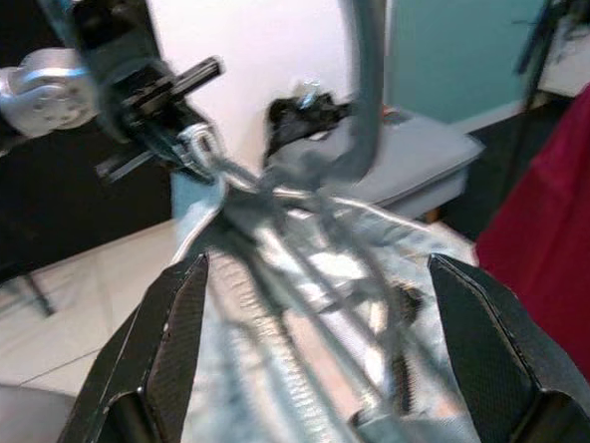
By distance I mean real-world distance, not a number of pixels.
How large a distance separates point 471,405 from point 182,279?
6.8 centimetres

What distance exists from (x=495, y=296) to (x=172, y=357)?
0.220 ft

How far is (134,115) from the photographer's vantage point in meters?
0.263

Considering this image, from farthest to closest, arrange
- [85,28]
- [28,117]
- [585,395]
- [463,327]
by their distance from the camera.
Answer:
[28,117], [85,28], [463,327], [585,395]

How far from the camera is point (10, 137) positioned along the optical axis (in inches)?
12.91

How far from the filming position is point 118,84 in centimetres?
26.7

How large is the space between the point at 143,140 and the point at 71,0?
0.091 meters

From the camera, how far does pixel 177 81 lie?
0.864ft

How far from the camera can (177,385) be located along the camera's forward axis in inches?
3.08

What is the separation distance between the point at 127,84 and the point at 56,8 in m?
0.058

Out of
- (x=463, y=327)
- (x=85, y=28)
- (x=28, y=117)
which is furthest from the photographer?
(x=28, y=117)

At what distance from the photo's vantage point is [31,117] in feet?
1.037

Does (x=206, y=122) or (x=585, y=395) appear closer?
(x=585, y=395)

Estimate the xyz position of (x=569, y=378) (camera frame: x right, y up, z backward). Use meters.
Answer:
(0.045, -0.026, -0.068)

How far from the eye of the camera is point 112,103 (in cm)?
27.4

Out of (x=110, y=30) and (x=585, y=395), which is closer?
(x=585, y=395)

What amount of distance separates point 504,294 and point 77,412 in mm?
84

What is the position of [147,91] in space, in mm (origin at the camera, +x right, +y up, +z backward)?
(-97, 85, -259)

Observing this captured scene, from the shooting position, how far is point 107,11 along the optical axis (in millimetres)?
228

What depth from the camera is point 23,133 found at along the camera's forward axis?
328mm

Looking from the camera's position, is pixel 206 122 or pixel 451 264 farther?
pixel 206 122

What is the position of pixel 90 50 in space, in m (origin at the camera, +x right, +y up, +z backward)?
(-0.126, 0.105, -0.243)

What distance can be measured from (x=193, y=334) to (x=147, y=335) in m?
0.014
